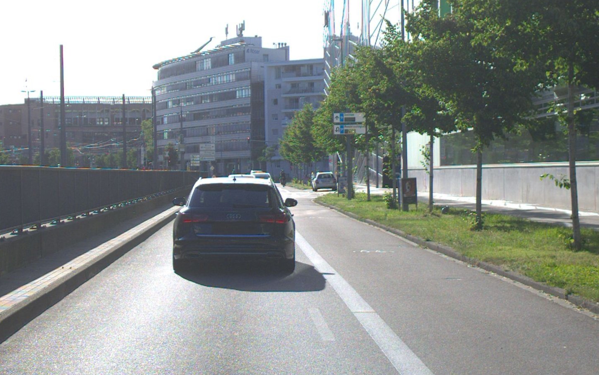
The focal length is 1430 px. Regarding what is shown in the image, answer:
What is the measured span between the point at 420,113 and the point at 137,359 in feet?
109

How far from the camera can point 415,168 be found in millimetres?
48961

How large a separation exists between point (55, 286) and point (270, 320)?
3.38 metres

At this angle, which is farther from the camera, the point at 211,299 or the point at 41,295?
the point at 211,299

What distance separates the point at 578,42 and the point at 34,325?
12.2m

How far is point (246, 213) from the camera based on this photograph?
797 inches

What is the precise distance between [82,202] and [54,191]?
151 inches

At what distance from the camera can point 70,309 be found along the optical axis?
15.4 meters

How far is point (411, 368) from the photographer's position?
36.4ft

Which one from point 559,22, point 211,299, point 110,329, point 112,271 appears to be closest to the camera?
point 110,329

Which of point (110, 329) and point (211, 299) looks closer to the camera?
point (110, 329)

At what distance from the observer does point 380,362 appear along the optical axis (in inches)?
454

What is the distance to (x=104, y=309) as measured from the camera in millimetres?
15385

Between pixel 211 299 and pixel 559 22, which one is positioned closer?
pixel 211 299

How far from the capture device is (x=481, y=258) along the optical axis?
954 inches

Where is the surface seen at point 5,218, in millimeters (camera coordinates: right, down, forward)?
(-3918, 414, 18977)

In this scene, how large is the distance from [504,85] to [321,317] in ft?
61.4

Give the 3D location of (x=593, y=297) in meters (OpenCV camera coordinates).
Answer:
(3.31, 1.23, 16.19)

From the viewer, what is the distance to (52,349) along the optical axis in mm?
12178

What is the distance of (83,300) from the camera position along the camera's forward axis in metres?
16.6

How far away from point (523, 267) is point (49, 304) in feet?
27.1

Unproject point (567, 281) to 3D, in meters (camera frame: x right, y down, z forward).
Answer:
(3.39, 1.18, 18.16)

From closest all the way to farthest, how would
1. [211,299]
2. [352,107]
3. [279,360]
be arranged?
[279,360] → [211,299] → [352,107]
